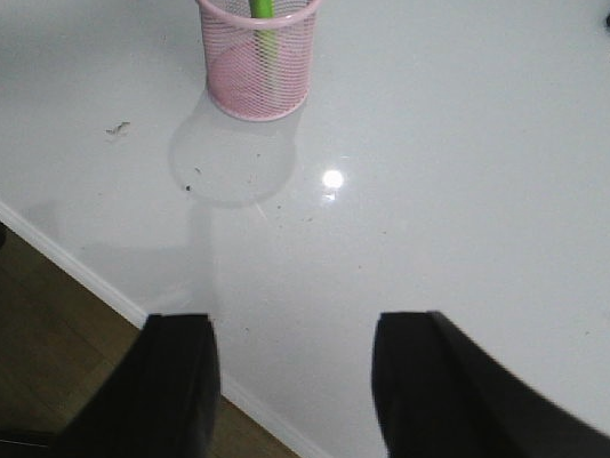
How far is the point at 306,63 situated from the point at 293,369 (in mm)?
209

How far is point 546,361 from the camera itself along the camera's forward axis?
1.171 ft

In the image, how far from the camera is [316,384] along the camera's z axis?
337mm

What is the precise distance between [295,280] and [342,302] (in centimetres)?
3.3

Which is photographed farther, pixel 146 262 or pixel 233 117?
pixel 233 117

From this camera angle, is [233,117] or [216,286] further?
[233,117]

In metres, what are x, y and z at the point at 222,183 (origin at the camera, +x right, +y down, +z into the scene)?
(-0.059, -0.032, 0.396)

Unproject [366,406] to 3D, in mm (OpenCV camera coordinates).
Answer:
(35, 102, 334)

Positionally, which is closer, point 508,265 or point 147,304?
point 147,304

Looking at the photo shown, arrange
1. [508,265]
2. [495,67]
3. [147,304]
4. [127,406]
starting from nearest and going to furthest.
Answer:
[127,406] → [147,304] → [508,265] → [495,67]

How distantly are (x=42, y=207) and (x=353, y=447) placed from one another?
0.824ft

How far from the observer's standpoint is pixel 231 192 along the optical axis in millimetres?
393

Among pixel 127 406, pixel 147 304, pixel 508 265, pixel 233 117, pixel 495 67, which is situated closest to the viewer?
pixel 127 406

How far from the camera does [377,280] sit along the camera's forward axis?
1.220 ft

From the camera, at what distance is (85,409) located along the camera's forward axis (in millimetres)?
85

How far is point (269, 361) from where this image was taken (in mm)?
341

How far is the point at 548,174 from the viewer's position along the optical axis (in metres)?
0.42

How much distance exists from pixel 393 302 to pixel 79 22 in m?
0.34

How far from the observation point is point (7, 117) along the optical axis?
407 mm

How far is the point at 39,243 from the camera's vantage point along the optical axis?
364mm

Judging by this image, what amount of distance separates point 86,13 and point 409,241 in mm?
326

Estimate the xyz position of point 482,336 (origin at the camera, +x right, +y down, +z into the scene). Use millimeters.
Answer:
(110, 67, 360)

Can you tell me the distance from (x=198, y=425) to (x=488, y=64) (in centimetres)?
44.6
